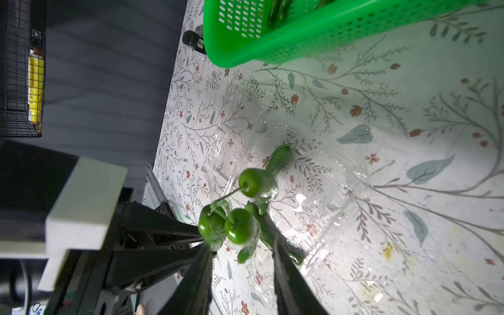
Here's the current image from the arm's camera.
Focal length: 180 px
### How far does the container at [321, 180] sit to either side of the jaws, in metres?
right 0.091 m

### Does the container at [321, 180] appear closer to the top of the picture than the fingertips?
yes

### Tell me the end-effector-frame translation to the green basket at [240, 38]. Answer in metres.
left 0.007 m; up 0.113 m; forward 0.229 m

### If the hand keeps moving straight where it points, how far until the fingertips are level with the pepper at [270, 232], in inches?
4.6 in

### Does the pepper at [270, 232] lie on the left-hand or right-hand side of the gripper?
right

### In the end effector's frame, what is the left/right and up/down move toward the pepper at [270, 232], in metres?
right 0.036 m; down 0.118 m

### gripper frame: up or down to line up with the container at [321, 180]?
down

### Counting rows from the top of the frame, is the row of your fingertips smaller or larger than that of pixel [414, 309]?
smaller

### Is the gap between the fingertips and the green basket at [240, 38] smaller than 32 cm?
yes

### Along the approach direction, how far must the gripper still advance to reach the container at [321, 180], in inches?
4.5 in

